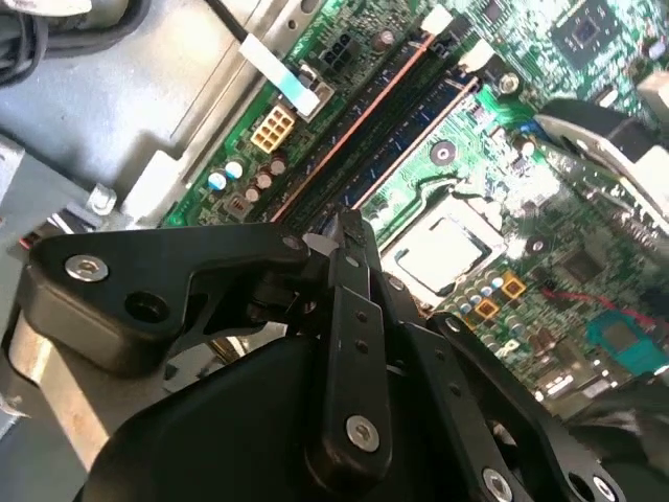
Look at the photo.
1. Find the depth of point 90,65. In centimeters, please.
It's about 18.6 centimeters away.
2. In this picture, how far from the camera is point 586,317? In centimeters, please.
24.2 centimeters or so.
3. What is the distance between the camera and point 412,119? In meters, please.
0.169 meters or so.
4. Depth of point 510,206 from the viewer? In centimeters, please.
Around 20.6 centimeters.
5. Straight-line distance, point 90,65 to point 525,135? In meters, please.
0.201 meters
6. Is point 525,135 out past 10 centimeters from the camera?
yes
